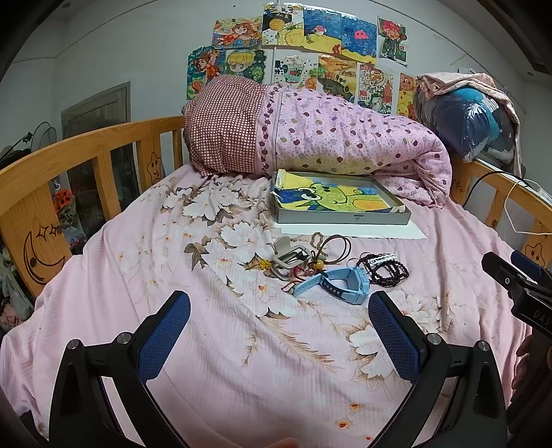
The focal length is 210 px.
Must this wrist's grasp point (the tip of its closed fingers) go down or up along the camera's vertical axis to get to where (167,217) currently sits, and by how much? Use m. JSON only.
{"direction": "up", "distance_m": 0.066}

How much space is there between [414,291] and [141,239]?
1.605 feet

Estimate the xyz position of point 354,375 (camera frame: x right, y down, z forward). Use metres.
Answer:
(0.084, 0.155, 0.181)

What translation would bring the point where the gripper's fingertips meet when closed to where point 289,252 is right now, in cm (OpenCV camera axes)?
(2.0, -0.3, 19.3)

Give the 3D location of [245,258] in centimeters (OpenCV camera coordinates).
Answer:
(-5.3, 4.4, 34.7)

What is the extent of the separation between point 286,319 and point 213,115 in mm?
640

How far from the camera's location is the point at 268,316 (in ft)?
0.805

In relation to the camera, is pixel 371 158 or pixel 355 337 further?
pixel 371 158

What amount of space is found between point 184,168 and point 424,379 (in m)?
0.746

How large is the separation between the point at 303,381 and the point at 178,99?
150.8 cm

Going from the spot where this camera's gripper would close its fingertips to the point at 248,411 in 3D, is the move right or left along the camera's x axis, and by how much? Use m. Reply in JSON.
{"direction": "left", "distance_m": 0.026}

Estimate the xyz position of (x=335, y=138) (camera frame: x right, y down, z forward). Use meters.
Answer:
(0.173, -0.280, 0.570)

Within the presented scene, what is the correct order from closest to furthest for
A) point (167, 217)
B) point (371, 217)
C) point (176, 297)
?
point (176, 297) → point (167, 217) → point (371, 217)

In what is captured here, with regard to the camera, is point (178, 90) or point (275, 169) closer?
point (275, 169)

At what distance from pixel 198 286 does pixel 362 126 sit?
632 mm

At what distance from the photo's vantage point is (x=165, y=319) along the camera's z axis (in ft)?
0.261

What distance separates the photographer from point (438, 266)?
0.339 m

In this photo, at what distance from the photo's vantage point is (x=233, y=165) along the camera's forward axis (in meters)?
0.652

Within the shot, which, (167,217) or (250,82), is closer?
(167,217)

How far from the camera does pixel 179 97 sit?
41.78 inches

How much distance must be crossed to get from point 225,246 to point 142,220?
19.4 cm

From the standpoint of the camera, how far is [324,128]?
581 mm

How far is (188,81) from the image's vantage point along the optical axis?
1009 mm

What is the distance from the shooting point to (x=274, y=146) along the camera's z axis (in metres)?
0.595

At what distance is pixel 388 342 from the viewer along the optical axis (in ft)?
0.257

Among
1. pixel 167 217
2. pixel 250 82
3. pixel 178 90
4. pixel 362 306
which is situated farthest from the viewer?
pixel 178 90

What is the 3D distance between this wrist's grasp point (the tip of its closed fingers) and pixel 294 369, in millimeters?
121
